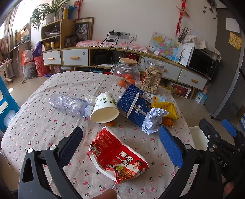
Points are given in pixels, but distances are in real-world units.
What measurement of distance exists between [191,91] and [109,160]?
1350mm

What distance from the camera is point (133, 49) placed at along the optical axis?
83.2cm

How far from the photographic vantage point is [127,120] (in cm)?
30.4

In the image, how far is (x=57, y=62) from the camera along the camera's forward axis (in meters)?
0.943

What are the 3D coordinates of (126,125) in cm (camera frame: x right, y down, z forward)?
(1.9, 7.4, 28.8)

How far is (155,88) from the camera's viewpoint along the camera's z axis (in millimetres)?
428

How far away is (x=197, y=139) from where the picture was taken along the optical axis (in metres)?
0.393

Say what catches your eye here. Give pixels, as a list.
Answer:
- littered table (38, 116)

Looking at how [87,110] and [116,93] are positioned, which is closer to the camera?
[87,110]

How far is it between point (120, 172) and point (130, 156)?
4.4 cm

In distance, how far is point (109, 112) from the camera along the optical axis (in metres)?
0.242

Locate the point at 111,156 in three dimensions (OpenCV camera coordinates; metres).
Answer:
(-0.018, 0.118, 0.176)

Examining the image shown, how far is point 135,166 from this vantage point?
0.521ft

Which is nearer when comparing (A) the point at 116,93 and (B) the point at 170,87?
(A) the point at 116,93

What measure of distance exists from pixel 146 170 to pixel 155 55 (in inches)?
39.15

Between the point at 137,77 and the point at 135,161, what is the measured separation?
37.4 centimetres

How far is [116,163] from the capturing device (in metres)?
0.162

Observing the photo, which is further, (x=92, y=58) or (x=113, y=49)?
(x=92, y=58)
